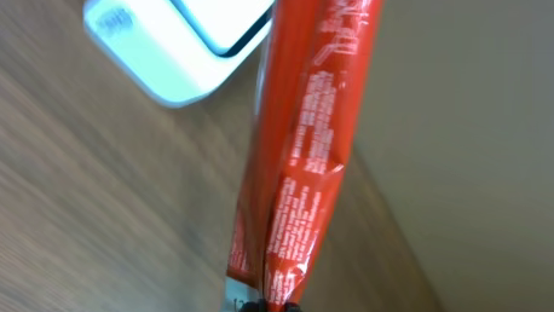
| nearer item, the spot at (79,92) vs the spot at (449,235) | the spot at (79,92) |
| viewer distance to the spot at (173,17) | 9.8 inches |
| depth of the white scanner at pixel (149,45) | 10.0 inches |
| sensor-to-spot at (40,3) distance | 9.9 inches |
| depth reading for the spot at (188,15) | 10.0 inches |
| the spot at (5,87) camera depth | 9.4 inches |
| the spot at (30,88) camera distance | 9.7 inches |
